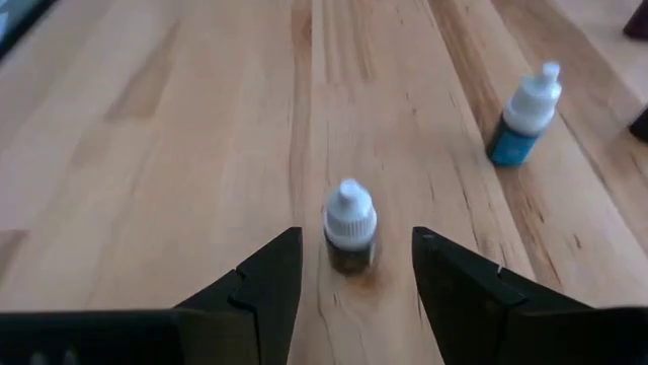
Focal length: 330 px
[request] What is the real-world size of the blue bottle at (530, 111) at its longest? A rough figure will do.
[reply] Roughly 49 millimeters.
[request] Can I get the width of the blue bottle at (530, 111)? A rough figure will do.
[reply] Roughly 17 millimeters.
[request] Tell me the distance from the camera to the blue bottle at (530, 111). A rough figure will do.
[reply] Roughly 129 millimeters.
